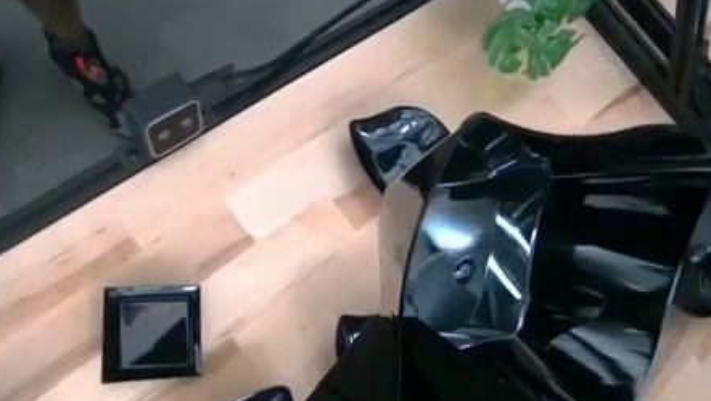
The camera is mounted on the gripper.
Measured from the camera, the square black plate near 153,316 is 35.3 centimetres away.
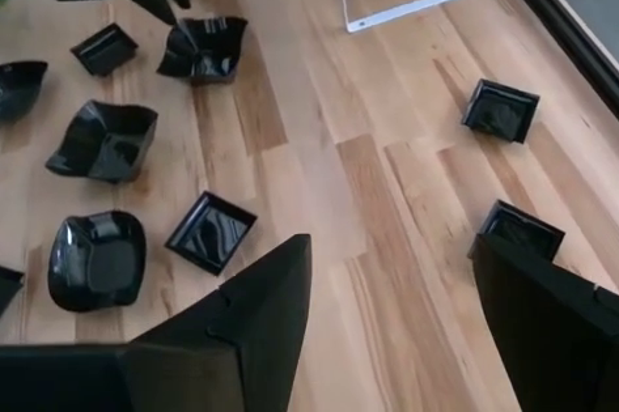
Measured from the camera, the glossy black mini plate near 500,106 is 42.5 centimetres away.
